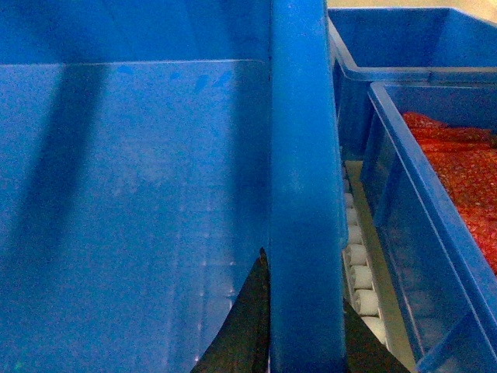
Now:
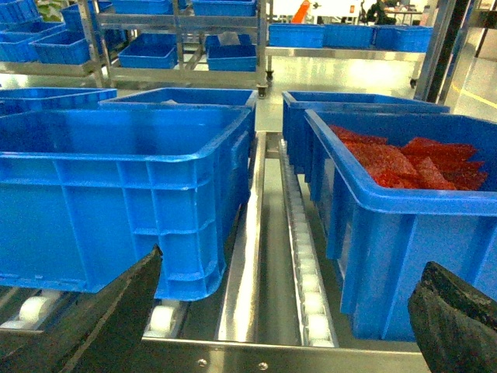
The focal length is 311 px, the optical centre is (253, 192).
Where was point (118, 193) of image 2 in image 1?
out of view
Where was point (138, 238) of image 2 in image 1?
out of view
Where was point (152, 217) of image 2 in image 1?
out of view
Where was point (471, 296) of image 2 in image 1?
on the gripper
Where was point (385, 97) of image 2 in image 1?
[467, 25]
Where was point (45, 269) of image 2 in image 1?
out of view
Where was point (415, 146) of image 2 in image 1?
out of view
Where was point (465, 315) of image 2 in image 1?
on the gripper
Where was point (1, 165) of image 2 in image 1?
out of view
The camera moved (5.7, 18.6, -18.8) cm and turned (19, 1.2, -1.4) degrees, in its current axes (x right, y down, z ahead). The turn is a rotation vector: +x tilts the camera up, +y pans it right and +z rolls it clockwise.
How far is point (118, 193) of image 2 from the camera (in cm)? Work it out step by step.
Match in image 1: out of view, so can't triangulate
Depth by eye ≈ 29.6 cm
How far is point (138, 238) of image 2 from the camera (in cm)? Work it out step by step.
Match in image 1: out of view, so can't triangulate
Depth by eye ≈ 31.3 cm
